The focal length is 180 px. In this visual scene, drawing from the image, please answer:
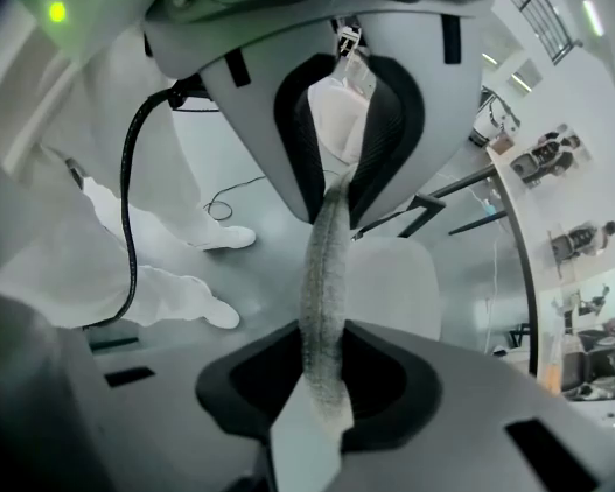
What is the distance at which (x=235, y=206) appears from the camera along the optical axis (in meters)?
0.96

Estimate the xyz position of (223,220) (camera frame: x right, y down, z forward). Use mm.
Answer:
(-463, -132, 922)

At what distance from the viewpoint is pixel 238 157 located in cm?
106.4

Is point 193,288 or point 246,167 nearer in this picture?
point 193,288

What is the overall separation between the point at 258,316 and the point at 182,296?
1.310 feet

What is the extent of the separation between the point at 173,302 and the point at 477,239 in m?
2.33

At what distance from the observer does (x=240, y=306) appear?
811 mm

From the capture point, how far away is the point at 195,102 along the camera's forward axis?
3.853ft

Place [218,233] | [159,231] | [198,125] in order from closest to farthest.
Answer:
[218,233] < [159,231] < [198,125]

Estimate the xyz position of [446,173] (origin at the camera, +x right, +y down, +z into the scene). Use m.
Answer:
(1.663, -0.862, 1.636)

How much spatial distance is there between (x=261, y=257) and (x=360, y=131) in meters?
0.92

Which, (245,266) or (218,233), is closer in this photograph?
(218,233)

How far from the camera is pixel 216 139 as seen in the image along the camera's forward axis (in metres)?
1.08

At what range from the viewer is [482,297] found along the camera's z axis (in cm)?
115.5

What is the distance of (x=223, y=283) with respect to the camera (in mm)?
829

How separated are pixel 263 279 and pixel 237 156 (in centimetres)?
82.4

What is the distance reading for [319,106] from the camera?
0.96 metres

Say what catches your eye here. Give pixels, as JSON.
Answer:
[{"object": "seat", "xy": [398, 280]}]
